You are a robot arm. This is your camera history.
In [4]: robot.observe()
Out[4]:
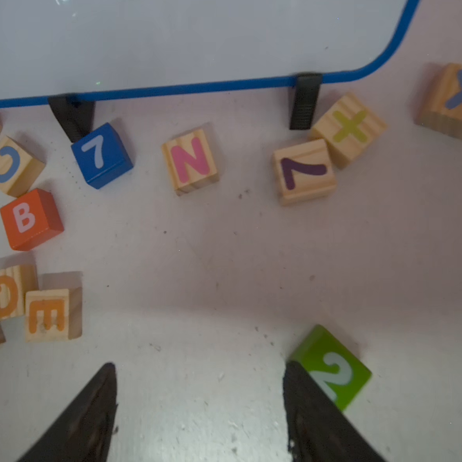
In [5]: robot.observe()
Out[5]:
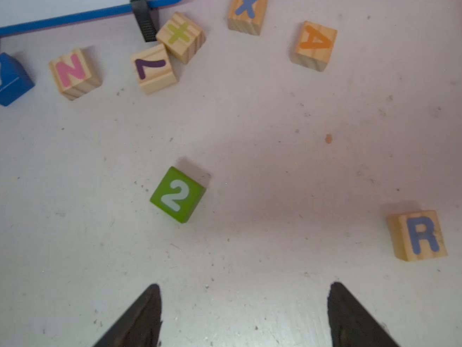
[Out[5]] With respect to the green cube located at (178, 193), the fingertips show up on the right side of the frame.
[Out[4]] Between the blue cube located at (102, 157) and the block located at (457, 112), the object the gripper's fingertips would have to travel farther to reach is the block.
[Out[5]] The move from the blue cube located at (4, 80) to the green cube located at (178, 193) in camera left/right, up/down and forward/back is 6.0 inches right, 3.4 inches down and 0.8 inches back.
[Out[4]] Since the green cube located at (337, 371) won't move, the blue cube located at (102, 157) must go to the right in the image to meet it.
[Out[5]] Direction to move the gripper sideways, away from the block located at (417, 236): left.
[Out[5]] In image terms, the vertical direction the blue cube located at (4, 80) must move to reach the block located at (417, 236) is down.
